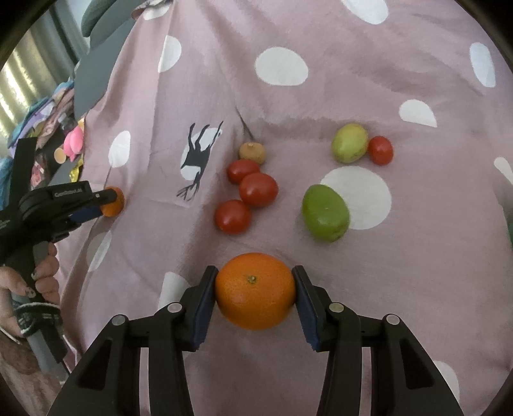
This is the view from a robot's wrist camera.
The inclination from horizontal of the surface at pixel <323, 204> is 9°.
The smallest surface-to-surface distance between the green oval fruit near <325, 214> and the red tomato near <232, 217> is 4.0 cm.
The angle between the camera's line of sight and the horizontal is 54°.
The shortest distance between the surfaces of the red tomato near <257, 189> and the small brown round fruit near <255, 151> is 3.1 cm.
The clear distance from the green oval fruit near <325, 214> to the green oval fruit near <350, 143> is 4.9 cm.
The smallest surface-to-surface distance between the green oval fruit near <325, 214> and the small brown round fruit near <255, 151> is 6.9 cm.
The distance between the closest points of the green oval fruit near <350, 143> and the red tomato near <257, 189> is 6.3 cm.
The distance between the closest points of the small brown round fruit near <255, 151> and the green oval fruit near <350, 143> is 6.5 cm.
